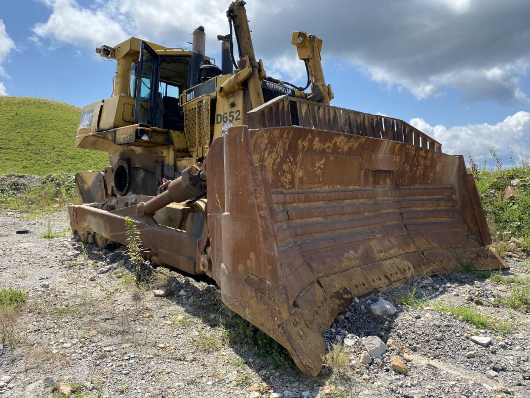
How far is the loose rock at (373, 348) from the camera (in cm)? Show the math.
Endpoints: (366, 337), (380, 357)
Real size ≈ 15.6 cm
Apparent size = √((380 - 366)² + (357 - 337)²) = 24 px
Focal length ≈ 380 px
Distance = focal length · real size / apparent size = 380 · 15.6 / 24 = 247.0 cm
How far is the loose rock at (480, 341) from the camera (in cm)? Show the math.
Endpoints: (470, 338), (491, 341)
Real size ≈ 14.3 cm
Apparent size = √((491 - 470)² + (341 - 338)²) = 21 px
Distance = focal length · real size / apparent size = 380 · 14.3 / 21 = 258.8 cm
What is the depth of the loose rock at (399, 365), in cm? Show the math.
Endpoints: (392, 357), (406, 374)
Real size ≈ 13.4 cm
Apparent size = √((406 - 392)² + (374 - 357)²) = 22 px
Distance = focal length · real size / apparent size = 380 · 13.4 / 22 = 231.5 cm
